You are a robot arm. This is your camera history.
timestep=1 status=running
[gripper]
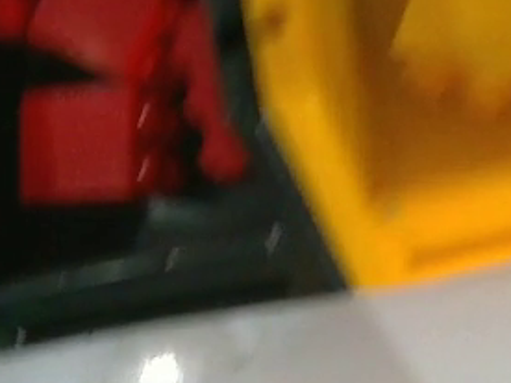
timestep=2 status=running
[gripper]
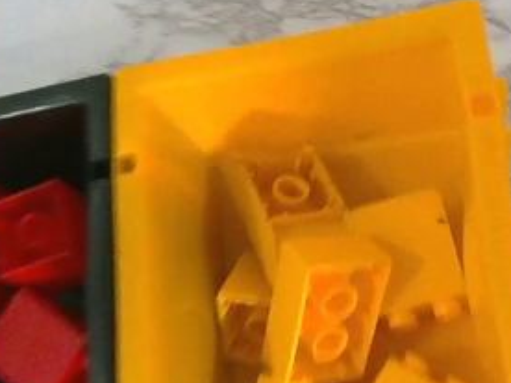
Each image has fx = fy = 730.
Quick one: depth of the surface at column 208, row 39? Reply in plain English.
Estimated at 0.338 meters.
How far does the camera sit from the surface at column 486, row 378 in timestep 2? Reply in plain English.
Its depth is about 0.232 meters.
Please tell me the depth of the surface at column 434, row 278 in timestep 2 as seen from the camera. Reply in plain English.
Estimated at 0.243 meters.
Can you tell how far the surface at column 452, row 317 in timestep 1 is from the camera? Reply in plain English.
Estimated at 0.207 meters.
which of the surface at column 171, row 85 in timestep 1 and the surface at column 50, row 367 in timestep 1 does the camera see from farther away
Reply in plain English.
The surface at column 50, row 367 in timestep 1 is further.
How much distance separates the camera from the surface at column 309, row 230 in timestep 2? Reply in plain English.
0.252 meters from the camera.
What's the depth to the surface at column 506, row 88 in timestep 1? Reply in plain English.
I'd say 0.177 meters.
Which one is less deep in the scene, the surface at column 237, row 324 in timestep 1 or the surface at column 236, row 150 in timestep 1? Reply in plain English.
It's the surface at column 236, row 150 in timestep 1.
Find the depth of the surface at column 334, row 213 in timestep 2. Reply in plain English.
That's 0.257 meters.
